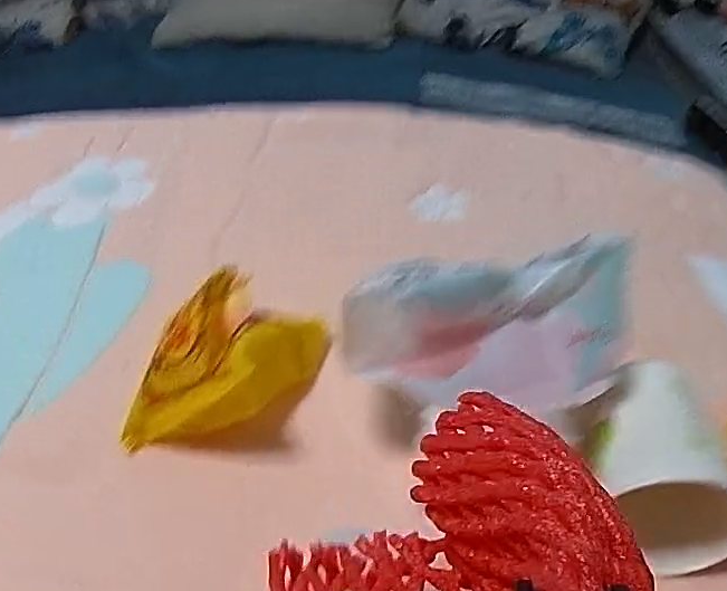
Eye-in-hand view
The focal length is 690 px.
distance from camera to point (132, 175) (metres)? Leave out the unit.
0.504
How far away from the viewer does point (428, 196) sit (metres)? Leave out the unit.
0.493
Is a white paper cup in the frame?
yes
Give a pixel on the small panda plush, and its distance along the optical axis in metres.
not in this picture
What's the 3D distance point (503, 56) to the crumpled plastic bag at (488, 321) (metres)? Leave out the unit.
1.456
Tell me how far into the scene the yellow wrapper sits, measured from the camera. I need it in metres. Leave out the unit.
0.299
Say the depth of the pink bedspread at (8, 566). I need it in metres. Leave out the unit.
0.269
